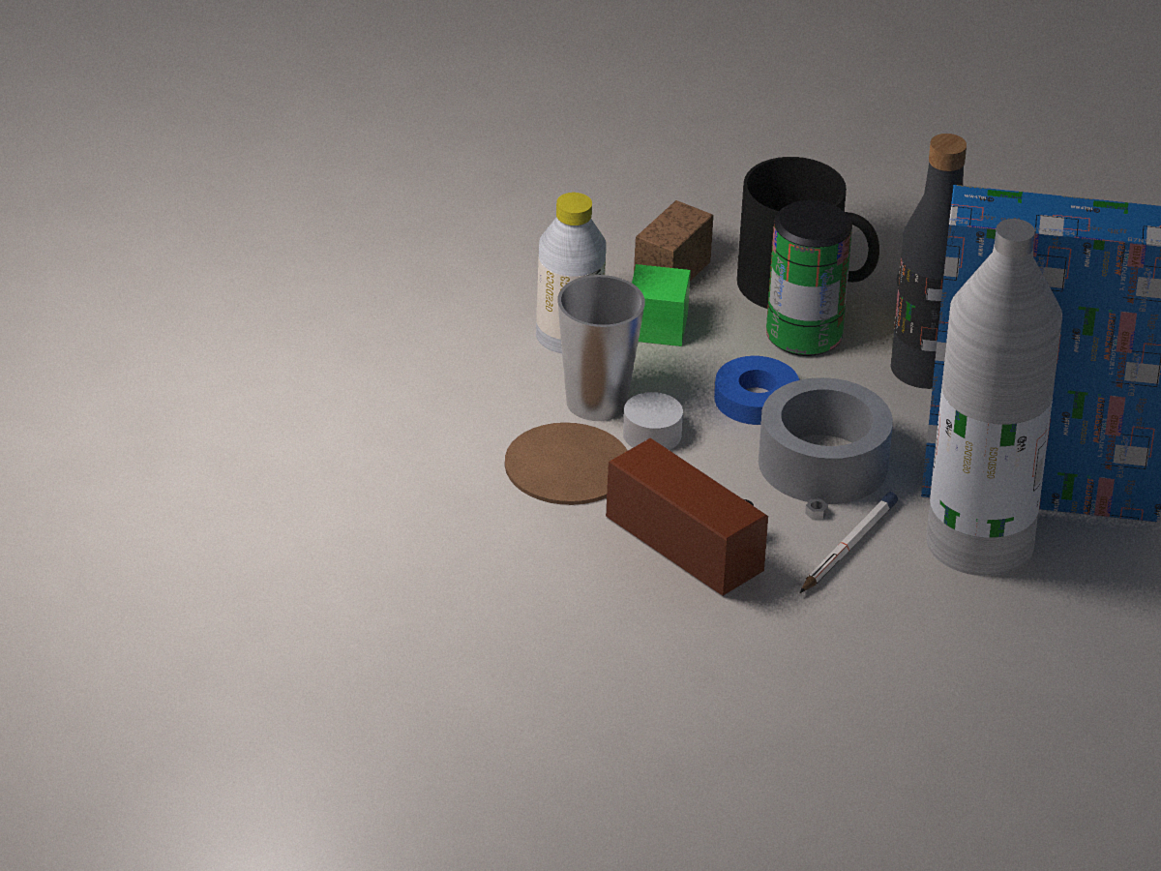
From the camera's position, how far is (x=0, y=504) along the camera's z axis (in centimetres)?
379.6

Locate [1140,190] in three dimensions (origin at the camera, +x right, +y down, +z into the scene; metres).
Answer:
(0.503, -0.220, 4.204)

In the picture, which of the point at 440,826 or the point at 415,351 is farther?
the point at 415,351

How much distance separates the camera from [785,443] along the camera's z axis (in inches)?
150.29

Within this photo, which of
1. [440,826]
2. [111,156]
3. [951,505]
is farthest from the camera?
[111,156]

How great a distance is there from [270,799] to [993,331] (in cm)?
66.5

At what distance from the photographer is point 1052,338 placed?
11.947 ft

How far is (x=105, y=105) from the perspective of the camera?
4.253 meters

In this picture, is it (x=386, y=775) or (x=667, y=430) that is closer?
(x=386, y=775)

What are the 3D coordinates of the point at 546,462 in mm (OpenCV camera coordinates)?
(-28, 22, 3858)

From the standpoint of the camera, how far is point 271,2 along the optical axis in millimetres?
4397

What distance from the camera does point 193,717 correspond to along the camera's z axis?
360.0 cm

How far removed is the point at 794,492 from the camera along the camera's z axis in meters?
3.834

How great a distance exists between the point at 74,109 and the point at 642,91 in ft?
1.708

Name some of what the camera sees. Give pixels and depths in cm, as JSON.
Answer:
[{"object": "block", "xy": [686, 516], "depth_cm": 372.6}, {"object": "bottle", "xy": [565, 260], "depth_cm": 392.3}]

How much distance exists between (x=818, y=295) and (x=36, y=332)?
66.5 cm

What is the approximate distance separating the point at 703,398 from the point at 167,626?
532 mm

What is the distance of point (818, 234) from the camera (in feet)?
12.869
